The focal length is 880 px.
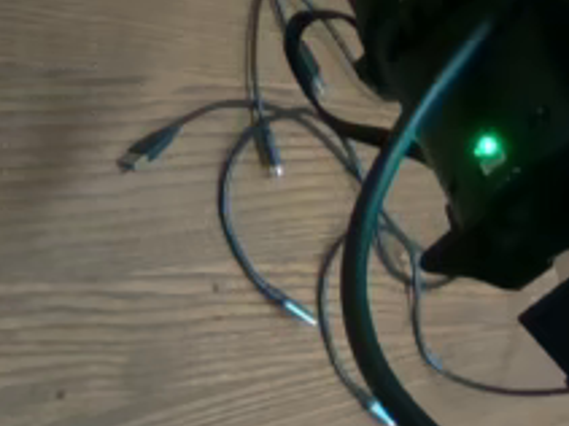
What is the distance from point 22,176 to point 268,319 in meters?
0.204

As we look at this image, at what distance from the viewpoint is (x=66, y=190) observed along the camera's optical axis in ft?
1.570

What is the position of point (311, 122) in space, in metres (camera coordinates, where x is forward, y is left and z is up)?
(0.655, -0.017, 0.066)

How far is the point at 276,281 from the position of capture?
1.971 ft

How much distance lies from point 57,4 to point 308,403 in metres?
0.309

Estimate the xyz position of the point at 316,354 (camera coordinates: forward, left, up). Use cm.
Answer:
(62.1, -1.9, -9.6)

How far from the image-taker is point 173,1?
56.5 cm

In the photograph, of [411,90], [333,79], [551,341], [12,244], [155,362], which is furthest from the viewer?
[333,79]

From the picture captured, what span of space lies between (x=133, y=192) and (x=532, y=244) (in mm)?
316

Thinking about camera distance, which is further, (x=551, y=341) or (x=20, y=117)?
(x=20, y=117)

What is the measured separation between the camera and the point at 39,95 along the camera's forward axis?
473 millimetres

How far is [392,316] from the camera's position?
692 mm

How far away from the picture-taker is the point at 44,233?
18.22 inches

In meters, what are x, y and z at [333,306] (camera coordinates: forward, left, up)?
(0.641, -0.031, -0.065)

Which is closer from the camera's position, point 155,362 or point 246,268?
point 155,362

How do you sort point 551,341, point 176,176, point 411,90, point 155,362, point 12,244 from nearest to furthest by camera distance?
point 551,341 → point 411,90 → point 12,244 → point 155,362 → point 176,176

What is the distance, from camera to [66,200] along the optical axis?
0.478 meters

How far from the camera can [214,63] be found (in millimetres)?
586

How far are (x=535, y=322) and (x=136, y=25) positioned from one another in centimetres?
38.3

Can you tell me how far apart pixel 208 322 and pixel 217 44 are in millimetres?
186

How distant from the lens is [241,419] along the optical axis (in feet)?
1.827

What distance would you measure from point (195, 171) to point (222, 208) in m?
0.031

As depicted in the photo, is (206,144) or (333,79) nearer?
(206,144)
